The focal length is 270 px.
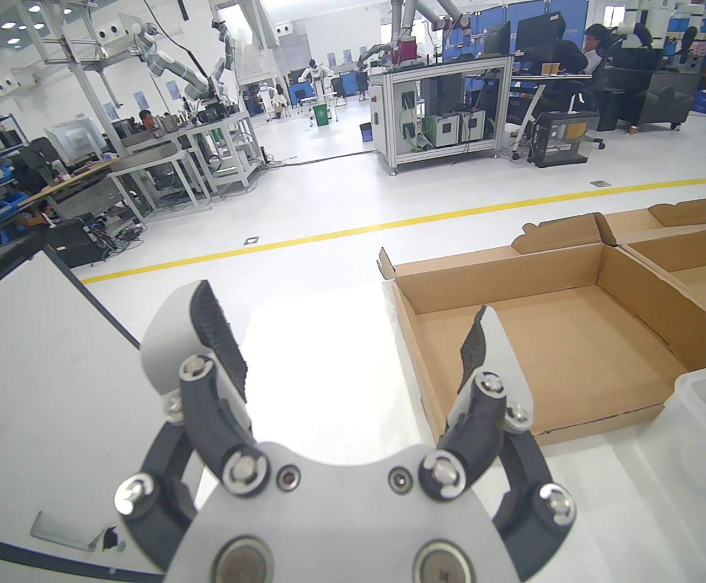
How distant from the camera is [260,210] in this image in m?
2.767

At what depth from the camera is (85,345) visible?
1.405ft

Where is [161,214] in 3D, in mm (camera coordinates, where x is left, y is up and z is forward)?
(2326, 1030, 3268)

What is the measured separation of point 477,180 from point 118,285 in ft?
10.734

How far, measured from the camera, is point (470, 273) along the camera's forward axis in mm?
382

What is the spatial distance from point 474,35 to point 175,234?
3800 mm

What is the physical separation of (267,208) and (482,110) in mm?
2436

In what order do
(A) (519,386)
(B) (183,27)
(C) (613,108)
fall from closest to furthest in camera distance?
(A) (519,386), (C) (613,108), (B) (183,27)

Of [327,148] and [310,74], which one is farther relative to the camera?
[310,74]

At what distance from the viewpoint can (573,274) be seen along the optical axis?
379 millimetres

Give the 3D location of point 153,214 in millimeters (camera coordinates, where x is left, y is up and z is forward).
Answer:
(2474, 1050, 3325)

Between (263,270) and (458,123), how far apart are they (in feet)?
7.999

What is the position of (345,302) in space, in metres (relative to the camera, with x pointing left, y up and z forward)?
(-0.003, -0.012, 0.455)

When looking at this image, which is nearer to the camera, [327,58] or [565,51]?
[565,51]

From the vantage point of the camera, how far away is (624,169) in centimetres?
214.5

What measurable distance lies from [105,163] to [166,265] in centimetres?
193.2

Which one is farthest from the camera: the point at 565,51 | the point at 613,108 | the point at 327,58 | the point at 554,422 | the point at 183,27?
the point at 327,58

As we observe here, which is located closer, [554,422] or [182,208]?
[554,422]

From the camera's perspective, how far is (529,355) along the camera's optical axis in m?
0.316

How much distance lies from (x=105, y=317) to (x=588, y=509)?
724mm

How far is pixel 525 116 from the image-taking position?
8.185 feet

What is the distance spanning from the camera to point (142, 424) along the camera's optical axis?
0.512m

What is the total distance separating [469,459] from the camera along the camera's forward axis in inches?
2.44
